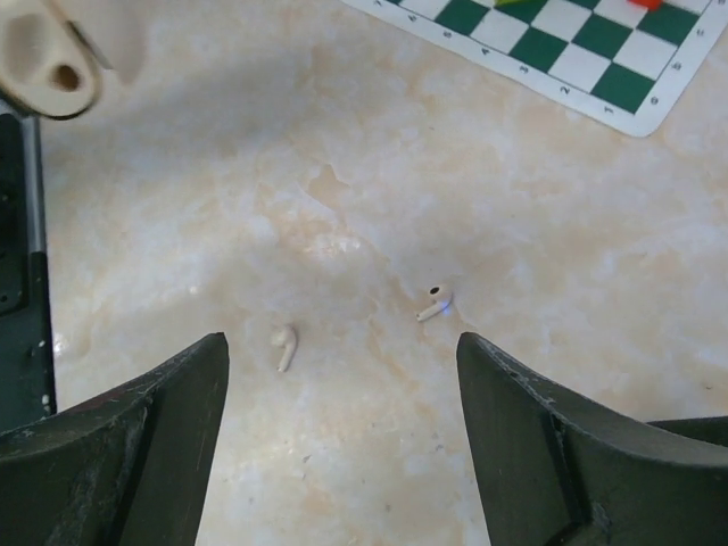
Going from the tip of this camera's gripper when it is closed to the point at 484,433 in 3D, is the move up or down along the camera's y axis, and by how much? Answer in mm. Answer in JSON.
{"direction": "down", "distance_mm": 18}

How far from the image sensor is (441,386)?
0.333 m

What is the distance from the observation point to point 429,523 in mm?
307

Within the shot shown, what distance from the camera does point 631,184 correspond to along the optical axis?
362 millimetres

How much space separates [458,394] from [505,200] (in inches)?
5.81

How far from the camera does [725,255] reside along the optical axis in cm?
33.8

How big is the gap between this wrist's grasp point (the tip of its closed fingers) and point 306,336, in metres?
0.212

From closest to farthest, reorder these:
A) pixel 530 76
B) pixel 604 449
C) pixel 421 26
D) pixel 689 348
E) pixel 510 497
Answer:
pixel 604 449 → pixel 510 497 → pixel 689 348 → pixel 530 76 → pixel 421 26

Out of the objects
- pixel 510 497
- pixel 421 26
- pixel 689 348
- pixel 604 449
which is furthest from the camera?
pixel 421 26

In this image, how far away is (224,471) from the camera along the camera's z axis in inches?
13.09

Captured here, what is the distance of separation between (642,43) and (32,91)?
1.433 ft

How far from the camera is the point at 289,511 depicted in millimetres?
319

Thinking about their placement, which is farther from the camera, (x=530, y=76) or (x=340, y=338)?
(x=530, y=76)

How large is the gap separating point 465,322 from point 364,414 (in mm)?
94

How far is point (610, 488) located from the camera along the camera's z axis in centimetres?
6.3

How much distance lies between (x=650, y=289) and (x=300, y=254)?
24.8 cm

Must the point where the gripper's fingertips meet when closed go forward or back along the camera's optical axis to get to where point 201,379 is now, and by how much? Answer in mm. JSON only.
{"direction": "back", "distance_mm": 29}

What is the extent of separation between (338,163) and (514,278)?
0.165 m

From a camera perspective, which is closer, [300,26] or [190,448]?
[190,448]

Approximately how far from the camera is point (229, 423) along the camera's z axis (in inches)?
13.50

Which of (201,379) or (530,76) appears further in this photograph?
(530,76)

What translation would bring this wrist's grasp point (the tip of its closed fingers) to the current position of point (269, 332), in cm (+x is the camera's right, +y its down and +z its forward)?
(-6.4, 2.2, 21.2)

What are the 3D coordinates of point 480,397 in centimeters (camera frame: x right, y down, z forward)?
(2.9, 3.1, 12.3)

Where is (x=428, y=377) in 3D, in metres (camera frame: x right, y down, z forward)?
(0.044, 0.071, 0.336)

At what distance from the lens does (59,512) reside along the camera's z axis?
6.1 cm

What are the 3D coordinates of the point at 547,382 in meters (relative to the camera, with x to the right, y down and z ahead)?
(0.039, 0.023, 0.105)

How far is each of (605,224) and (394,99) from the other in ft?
0.636
